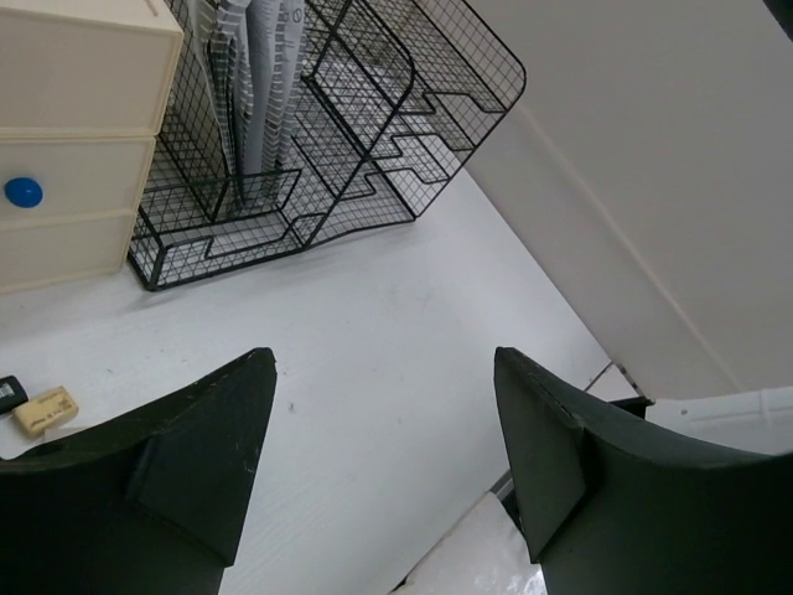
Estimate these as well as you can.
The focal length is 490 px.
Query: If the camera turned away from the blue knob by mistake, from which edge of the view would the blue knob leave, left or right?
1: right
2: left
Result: 2: left
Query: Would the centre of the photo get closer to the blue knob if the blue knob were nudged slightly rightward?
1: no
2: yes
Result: 2: yes
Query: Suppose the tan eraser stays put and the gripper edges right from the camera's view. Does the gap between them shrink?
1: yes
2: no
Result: 2: no
